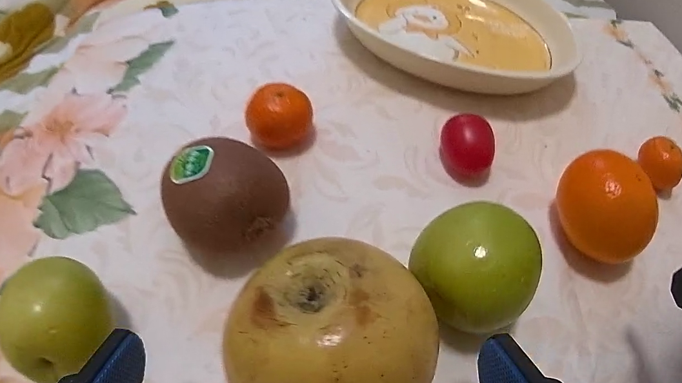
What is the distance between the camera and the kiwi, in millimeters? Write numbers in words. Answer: One hundred fifty-three millimetres
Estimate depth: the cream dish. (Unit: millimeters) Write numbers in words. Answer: Two hundred eighty millimetres
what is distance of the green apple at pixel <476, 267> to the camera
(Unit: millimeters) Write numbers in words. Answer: One hundred twenty-five millimetres
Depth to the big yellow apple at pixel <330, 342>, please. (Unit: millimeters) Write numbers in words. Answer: Ninety-nine millimetres
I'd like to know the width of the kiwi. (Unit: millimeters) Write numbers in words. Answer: Fifty-six millimetres
